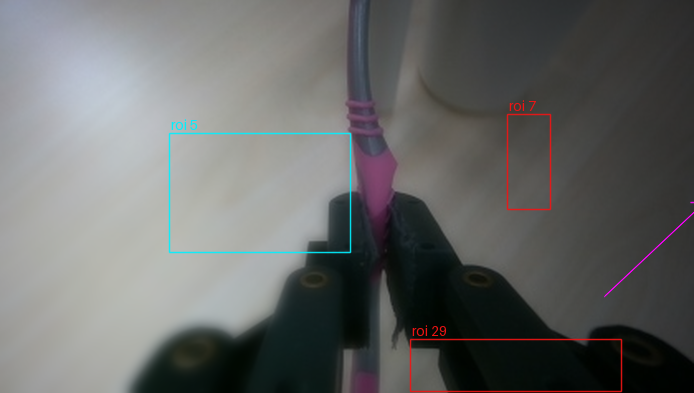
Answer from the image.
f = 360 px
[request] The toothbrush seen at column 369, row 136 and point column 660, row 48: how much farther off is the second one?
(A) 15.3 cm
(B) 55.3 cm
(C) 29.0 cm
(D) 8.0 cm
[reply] A
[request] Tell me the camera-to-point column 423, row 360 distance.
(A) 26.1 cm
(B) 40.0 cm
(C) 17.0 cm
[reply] C
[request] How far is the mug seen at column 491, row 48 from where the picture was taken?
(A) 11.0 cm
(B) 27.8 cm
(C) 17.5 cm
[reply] C
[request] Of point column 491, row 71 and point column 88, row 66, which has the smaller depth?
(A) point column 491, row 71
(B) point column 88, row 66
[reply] A
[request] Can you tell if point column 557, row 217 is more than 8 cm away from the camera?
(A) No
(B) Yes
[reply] B
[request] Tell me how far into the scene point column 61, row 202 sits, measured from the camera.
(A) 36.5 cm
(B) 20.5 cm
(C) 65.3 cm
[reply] B
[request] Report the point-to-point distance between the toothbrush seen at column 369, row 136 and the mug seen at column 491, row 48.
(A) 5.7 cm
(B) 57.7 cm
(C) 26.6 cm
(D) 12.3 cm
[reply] D
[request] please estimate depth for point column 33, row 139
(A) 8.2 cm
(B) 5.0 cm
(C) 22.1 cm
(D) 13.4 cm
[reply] C
